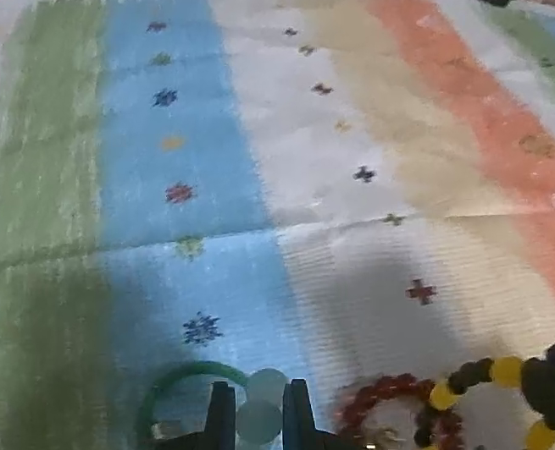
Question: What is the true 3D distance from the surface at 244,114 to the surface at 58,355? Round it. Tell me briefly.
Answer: ~10 inches

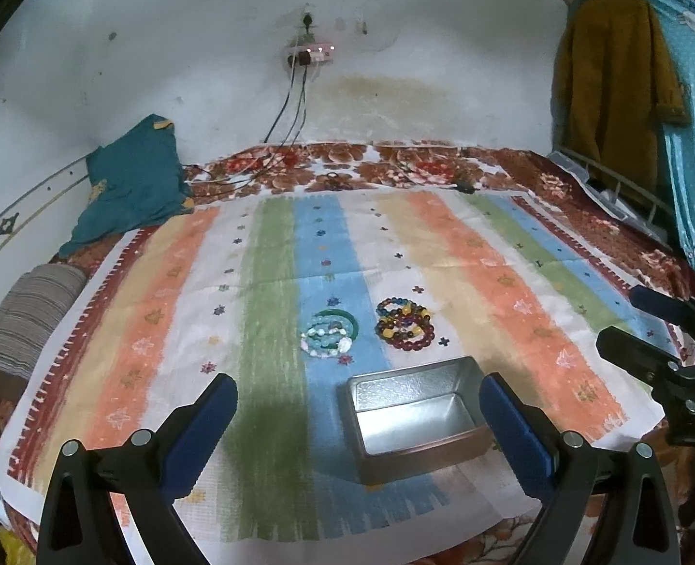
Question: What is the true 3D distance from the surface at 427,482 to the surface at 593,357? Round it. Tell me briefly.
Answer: ~14 inches

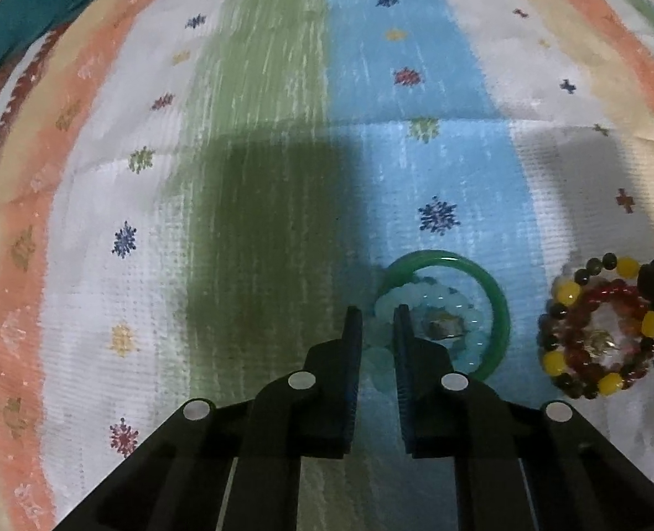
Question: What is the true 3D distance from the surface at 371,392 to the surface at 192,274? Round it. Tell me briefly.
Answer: ~4 inches

